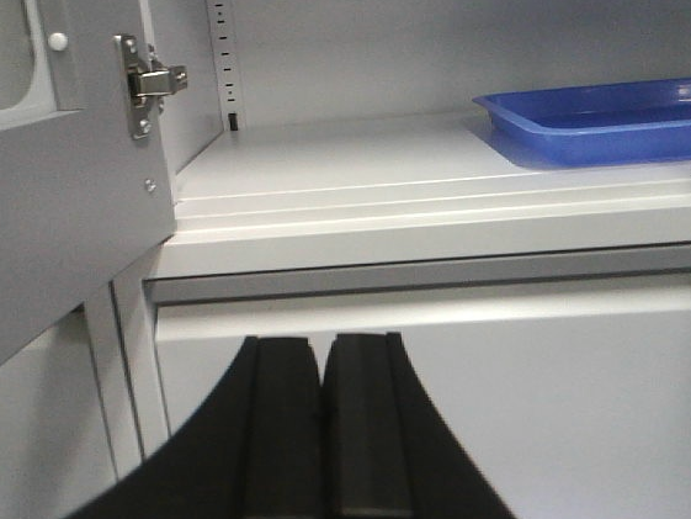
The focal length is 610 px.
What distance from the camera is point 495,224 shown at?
40.2 cm

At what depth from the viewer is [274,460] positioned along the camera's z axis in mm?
83

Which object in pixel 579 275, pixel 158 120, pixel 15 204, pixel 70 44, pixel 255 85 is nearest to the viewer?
pixel 15 204

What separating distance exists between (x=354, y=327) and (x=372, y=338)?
307 millimetres

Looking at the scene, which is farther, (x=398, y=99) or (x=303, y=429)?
(x=398, y=99)

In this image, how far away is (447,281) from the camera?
417mm

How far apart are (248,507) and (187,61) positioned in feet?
2.07

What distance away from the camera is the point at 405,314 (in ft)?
1.40

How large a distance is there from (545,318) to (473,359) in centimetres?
5.6

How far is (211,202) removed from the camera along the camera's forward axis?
0.47 meters

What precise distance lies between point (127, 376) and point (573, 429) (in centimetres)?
32.2

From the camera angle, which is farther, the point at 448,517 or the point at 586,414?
the point at 586,414

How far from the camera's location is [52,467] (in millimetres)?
463

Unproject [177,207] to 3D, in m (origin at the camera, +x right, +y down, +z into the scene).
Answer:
(-0.130, -0.040, 0.462)

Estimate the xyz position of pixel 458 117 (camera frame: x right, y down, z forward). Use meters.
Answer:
(0.142, -0.177, 0.753)

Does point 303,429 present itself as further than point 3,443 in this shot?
No

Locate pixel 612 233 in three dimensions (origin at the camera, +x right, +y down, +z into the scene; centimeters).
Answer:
(17.5, -1.7, 40.5)

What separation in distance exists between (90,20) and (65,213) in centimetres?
11.0

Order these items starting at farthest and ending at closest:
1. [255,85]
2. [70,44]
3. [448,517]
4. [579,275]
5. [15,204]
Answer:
[255,85] → [579,275] → [70,44] → [15,204] → [448,517]

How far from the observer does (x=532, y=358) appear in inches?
17.01

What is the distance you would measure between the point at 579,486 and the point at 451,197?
23.5 centimetres

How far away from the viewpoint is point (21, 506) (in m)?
0.48

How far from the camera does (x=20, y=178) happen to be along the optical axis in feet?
0.85
